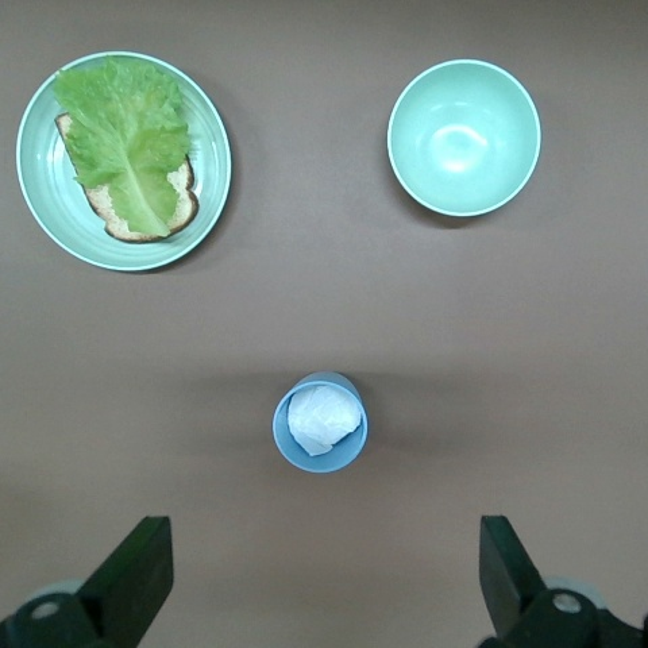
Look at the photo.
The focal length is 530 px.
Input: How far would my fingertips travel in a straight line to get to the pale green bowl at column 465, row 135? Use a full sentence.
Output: Measured at the fingertips, my distance to the pale green bowl at column 465, row 135 is 43cm.
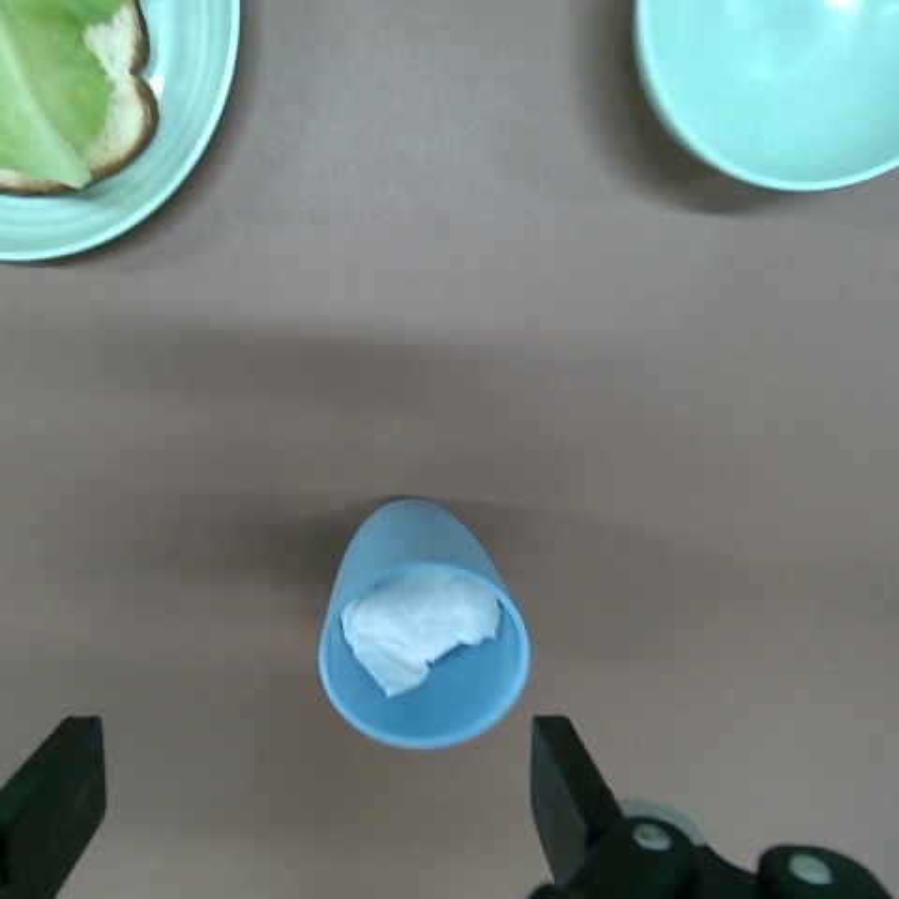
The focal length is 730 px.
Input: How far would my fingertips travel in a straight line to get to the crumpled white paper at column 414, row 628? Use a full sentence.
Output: Measured at the fingertips, my distance to the crumpled white paper at column 414, row 628 is 16cm.
